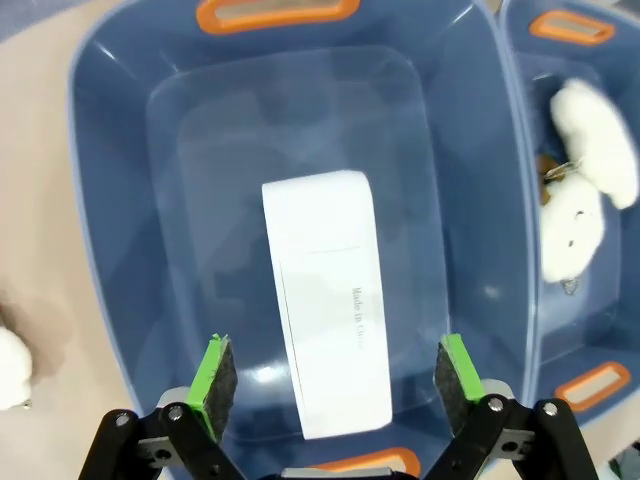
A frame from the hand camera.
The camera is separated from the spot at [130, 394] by 14.0 cm.
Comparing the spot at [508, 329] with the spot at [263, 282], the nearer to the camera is the spot at [508, 329].
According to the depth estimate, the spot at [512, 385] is 17.2 cm from the camera.
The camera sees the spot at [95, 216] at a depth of 13.6 cm.
